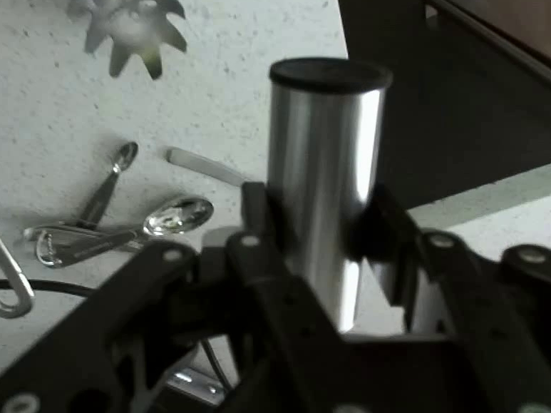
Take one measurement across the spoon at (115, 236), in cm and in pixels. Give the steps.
Actual span: about 12.4 cm
Endpoints: (54, 257), (212, 204)
Span in pixels = sqrt((212 - 54)^2 + (257 - 204)^2) = 167 px
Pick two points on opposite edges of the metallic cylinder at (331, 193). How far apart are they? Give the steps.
Actual span: about 2.9 cm
Endpoints: (267, 183), (369, 199)
Span in pixels = sqrt((369 - 267)^2 + (199 - 183)^2) = 103 px
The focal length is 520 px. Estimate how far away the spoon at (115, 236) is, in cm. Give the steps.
Distance from the camera = focal length * actual span / span in pixels = 520 * 12.4 / 167 = 38.6 cm
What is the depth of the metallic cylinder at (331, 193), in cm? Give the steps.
Distance from the camera = focal length * actual span / span in pixels = 520 * 2.9 / 103 = 14.6 cm
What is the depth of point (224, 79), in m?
0.334
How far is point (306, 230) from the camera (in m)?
0.150
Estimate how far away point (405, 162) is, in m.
0.573
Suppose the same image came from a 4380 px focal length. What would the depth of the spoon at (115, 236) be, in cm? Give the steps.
Distance from the camera = focal length * actual span / span in pixels = 4380 * 12.4 / 167 = 325.2 cm
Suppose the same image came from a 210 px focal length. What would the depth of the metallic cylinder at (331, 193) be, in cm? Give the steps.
Distance from the camera = focal length * actual span / span in pixels = 210 * 2.9 / 103 = 5.9 cm
